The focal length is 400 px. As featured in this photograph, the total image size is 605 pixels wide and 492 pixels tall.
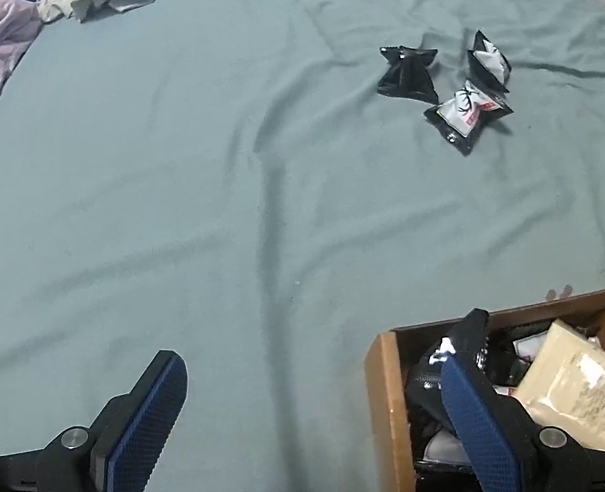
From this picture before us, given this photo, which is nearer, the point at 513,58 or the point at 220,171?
the point at 220,171

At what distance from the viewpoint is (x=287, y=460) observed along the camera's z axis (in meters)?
0.211

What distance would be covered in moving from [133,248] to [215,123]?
0.138 m

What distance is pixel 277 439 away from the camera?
0.217m

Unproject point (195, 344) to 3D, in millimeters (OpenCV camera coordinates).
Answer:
(-71, 65, 250)

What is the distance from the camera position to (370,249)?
27.4 cm

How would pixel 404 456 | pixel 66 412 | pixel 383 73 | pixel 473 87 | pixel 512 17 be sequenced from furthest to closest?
pixel 512 17
pixel 383 73
pixel 473 87
pixel 66 412
pixel 404 456

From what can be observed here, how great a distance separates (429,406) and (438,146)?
0.232m

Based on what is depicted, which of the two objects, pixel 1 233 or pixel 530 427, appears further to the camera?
pixel 1 233

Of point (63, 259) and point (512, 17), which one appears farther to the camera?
point (512, 17)

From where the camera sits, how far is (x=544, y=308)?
0.585 feet

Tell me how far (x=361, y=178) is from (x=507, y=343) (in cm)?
16.6

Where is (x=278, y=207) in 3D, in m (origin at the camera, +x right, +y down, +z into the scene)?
(-0.018, -0.029, 0.296)

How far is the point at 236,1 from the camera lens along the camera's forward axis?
0.483 metres

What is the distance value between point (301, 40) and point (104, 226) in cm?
28.8

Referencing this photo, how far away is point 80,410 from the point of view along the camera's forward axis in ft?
0.758

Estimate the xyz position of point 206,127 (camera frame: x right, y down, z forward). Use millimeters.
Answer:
(-89, -109, 348)

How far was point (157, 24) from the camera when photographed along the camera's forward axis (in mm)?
481

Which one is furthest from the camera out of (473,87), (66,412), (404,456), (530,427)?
(473,87)

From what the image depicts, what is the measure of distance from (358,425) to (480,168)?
220 mm

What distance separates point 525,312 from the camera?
178 mm

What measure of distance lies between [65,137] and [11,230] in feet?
0.399

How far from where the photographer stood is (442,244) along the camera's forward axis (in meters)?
0.271
